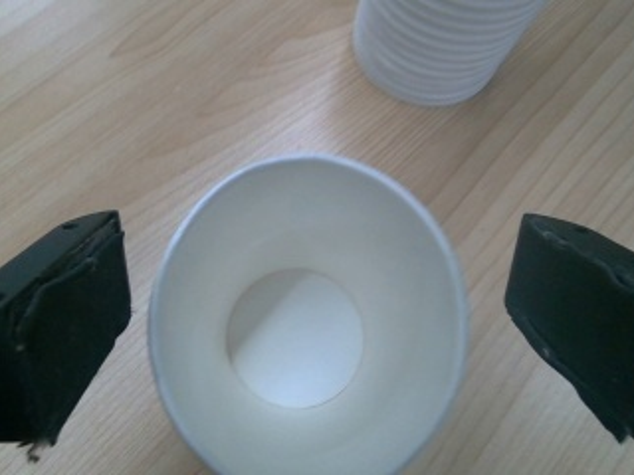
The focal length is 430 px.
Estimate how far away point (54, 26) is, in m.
0.212
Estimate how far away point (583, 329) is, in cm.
7.5
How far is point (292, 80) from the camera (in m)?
0.206
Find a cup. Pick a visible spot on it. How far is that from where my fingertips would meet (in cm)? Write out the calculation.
Where the fingertips would meet: pixel (329, 245), depth ≈ 11.2 cm
Cup: pixel (432, 44), depth ≈ 16.7 cm
Forward = object depth - fingertip depth = 16.7 - 11.2 = 5.5 cm
Right of the fingertips ≈ 4.5 cm
Down from the fingertips ≈ -7.8 cm
Distance = sqrt(forward^2 + right^2 + down^2) = sqrt(5.5^2 + 4.5^2 + (-7.8)^2) = 10.6 cm
